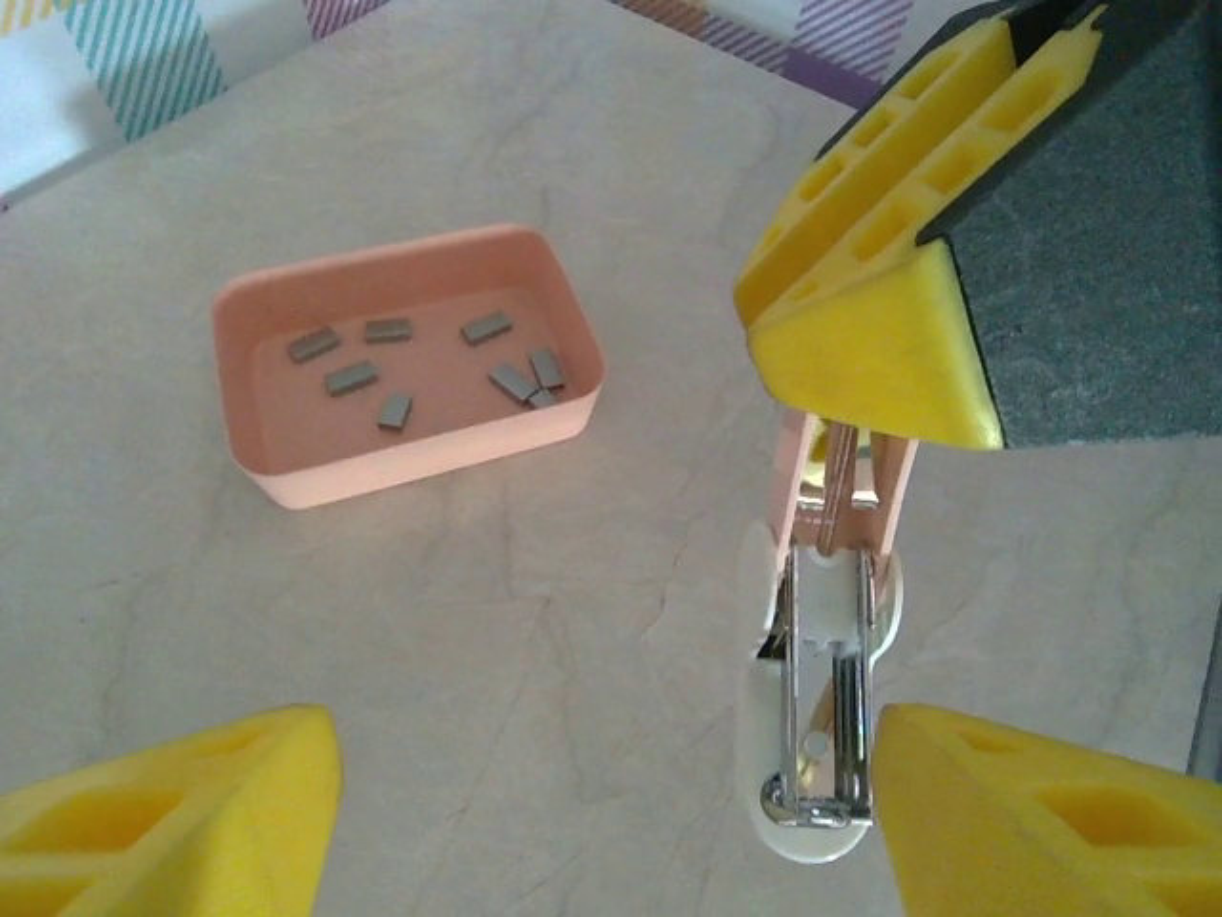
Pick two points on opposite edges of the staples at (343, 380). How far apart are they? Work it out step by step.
Actual size ≈ 2.8 cm
Edges: (325, 387), (376, 370)
Apparent size = √((376 - 325)² + (387 - 370)²) = 54 px
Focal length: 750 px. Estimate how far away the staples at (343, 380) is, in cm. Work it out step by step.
Distance = focal length × actual size / apparent size = 750 × 2.8 / 54 = 38.9 cm
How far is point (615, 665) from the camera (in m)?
0.340
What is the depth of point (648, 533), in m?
0.377
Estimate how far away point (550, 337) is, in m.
0.438
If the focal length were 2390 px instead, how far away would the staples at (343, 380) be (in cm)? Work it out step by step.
Distance = focal length × actual size / apparent size = 2390 × 2.8 / 54 = 123.9 cm
